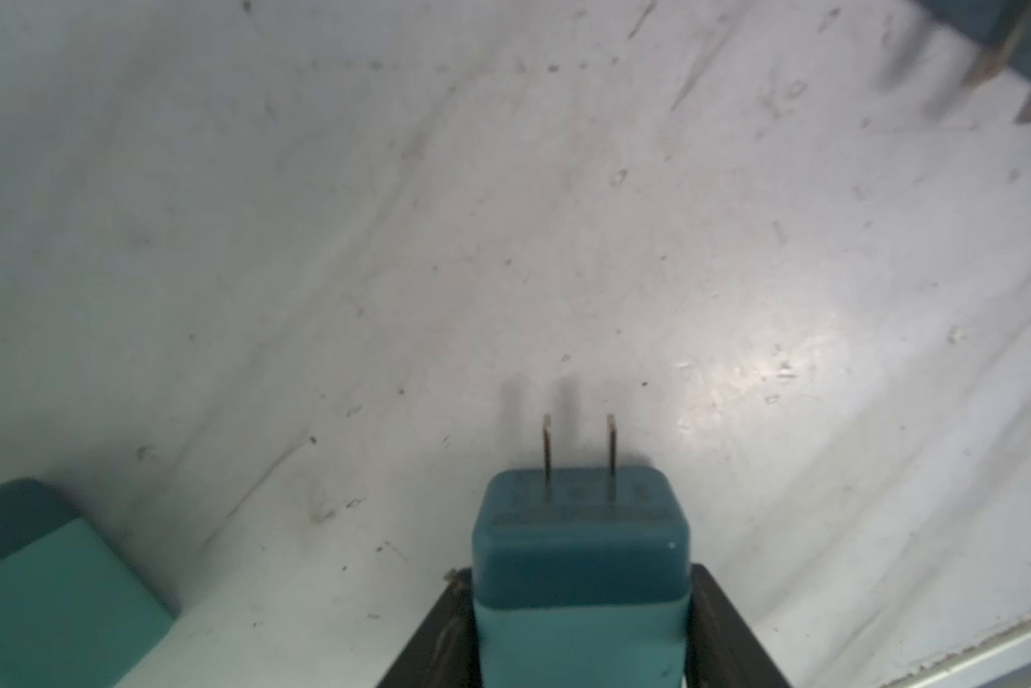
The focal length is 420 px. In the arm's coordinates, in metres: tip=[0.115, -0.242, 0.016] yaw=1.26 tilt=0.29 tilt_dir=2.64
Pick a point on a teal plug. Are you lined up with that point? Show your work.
Teal plug: pixel (580, 553)
Spot straight below the gripper: (569, 582)
Error right in the picture ≈ 0.001 m
Error up in the picture ≈ 0.020 m
Picture right, in the arm's axes = (cos(yaw), sin(yaw)) = (cos(1.26), sin(1.26)) = (0.306, 0.952)
Picture up, in the arm's axes = (-sin(yaw), cos(yaw)) = (-0.952, 0.306)
Move = error right × picture right + error up × picture up = 0.001 × (0.306, 0.952) + 0.020 × (-0.952, 0.306) = (-0.019, 0.007) m
New position = tip + move = (0.115, -0.242) + (-0.019, 0.007) = (0.096, -0.235) m
Distance to move = √((-0.019)² + 0.007²) = 0.02025 m
Lined up (within 0.02 m)? 0.02025 ≥ 0.02, so no
